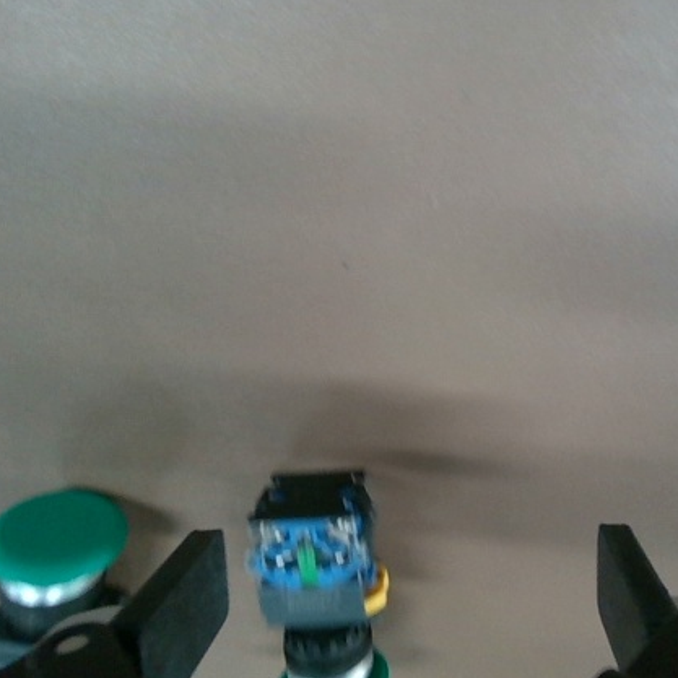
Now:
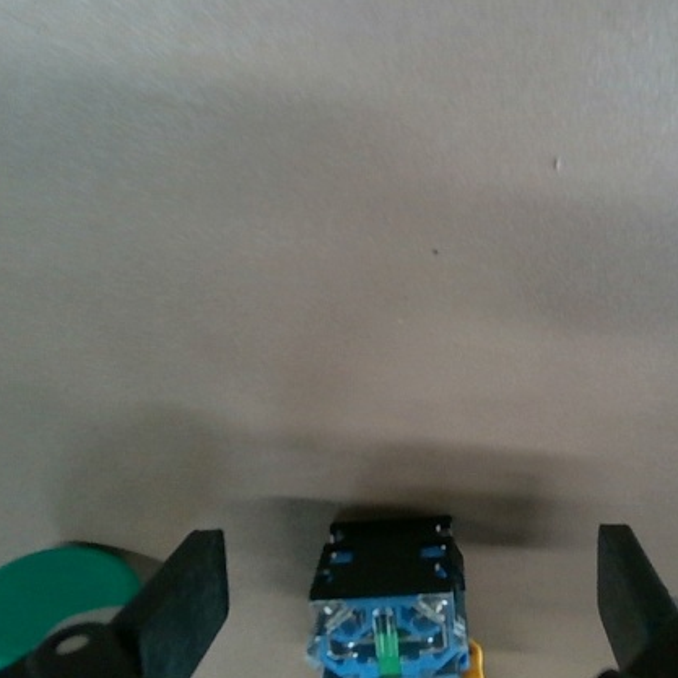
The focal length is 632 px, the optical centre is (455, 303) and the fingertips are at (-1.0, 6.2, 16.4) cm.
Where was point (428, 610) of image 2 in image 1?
[337, 532]
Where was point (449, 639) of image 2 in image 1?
[353, 556]
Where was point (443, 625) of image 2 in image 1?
[348, 544]
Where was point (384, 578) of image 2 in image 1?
[305, 508]
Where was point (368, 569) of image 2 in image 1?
[294, 504]
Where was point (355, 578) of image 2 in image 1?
[283, 508]
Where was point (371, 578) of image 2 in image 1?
[295, 508]
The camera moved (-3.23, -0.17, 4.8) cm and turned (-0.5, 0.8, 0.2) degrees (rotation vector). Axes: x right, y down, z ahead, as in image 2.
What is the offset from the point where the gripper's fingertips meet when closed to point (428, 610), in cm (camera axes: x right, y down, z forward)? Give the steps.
Same point in image 1: (337, 532)
Lens distortion: small
With the camera's turn undone = (337, 532) rotated by (0.5, -0.8, -0.2) degrees = (329, 527)
Disparity in x = 329 - 428 = -99 px
Pixels from centre = 329 - 455 = -126 px
Depth = (focal length · move right - pixels from centre · move ahead) / disparity = (632 · (-3.23) - (-126) · 4.8) / (-99) = (-2041.36 - (-604.8)) / (-99) = -1436.56 / (-99) = 14.5 cm
Right of the camera = (x - centre x) · depth / focal length = (428 - 455) · 14.5 / 632 = -0.6 cm
Down from the camera = (y - centre y) · depth / focal length = (610 - 303) · 14.5 / 632 = 7.0 cm
From the fingertips = (right, down, depth) - fingertips = (-0.6, 7.0, 14.5) - (-1.0, 6.2, 16.4) = (0.4, 0.8, -1.9) cm
Between the fingers? yes
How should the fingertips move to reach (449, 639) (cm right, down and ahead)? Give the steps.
Same point in image 1: (353, 556)
Lens distortion: small
With the camera's turn undone = (353, 556) rotated by (0.5, -0.8, -0.2) degrees = (345, 551)
Disparity in x = 345 - 449 = -104 px
Pixels from centre = 345 - 455 = -110 px
Depth = (focal length · move right - pixels from centre · move ahead) / disparity = (632 · (-3.23) - (-110) · 4.8) / (-104) = (-2041.36 - (-528)) / (-104) = -1513.36 / (-104) = 14.6 cm
Right of the camera = (x - centre x) · depth / focal length = (449 - 455) · 14.6 / 632 = -0.1 cm
Down from the camera = (y - centre y) · depth / focal length = (639 - 303) · 14.6 / 632 = 7.8 cm
From the fingertips = (right, down, depth) - fingertips = (-0.1, 7.8, 14.6) - (-1.0, 6.2, 16.4) = (0.9, 1.6, -1.8) cm
Between the fingers? maybe
